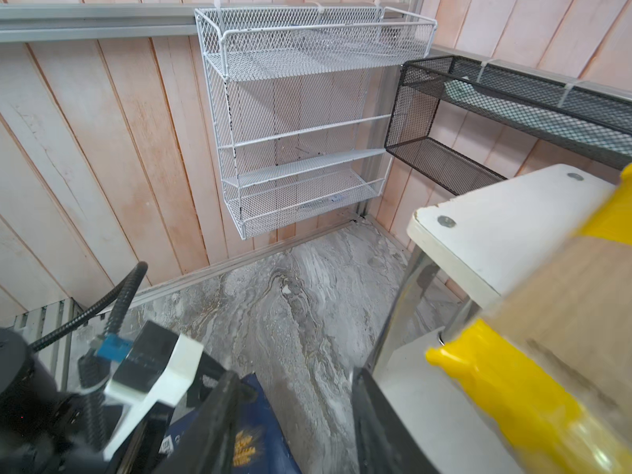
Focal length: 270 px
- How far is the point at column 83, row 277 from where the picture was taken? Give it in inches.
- 19.3 in
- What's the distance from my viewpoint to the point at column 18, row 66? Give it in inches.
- 11.6 in
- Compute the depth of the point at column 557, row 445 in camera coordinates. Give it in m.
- 0.088 m
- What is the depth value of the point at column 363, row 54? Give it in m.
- 0.408 m
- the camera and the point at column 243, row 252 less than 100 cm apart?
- yes
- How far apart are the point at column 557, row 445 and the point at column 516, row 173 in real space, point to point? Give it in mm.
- 484 mm
